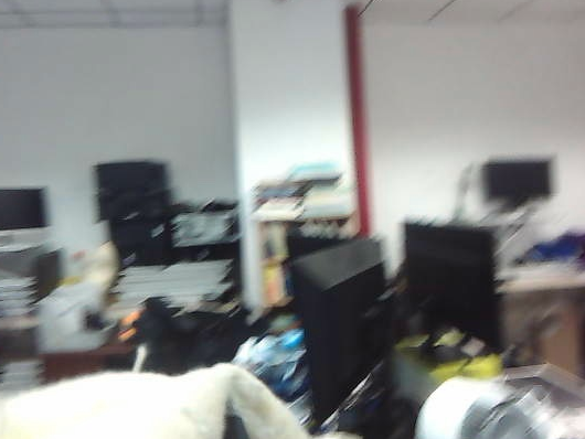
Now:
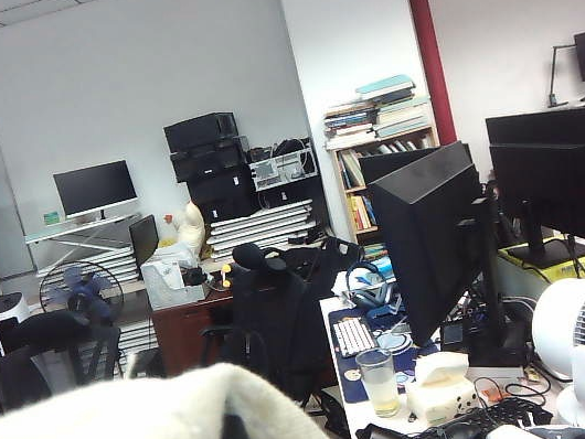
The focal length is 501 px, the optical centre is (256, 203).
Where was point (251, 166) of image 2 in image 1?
[175, 219]
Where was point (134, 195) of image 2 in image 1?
[47, 225]
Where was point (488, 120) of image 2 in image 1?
[403, 221]
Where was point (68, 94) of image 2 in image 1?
[1, 110]
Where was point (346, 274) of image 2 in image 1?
[249, 345]
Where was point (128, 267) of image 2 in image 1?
[23, 301]
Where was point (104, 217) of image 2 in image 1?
[7, 244]
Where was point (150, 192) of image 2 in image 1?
[65, 225]
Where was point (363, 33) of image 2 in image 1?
[305, 118]
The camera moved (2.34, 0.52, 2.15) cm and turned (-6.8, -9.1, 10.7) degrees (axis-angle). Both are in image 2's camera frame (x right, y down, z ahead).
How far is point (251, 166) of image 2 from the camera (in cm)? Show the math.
In image 1: (175, 219)
Lens distortion: small
With the camera's turn undone = (175, 219) rotated by (6.8, 9.1, -10.7) degrees = (254, 167)
Parallax in x = 254 − 251 = 3 px, too small to triangulate
Estimated depth ≈ 351.8 cm
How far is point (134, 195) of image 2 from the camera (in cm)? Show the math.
In image 1: (47, 225)
Lens distortion: small
With the camera's turn undone = (47, 225) rotated by (6.8, 9.1, -10.7) degrees = (137, 195)
Parallax in x = 137 − 134 = 3 px, too small to triangulate
Estimated depth ≈ 386.6 cm
